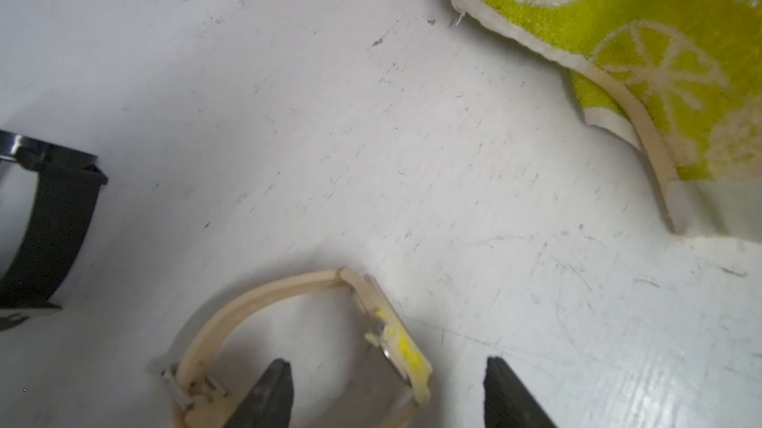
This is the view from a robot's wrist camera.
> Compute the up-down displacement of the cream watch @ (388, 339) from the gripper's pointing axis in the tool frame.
14 millimeters up.
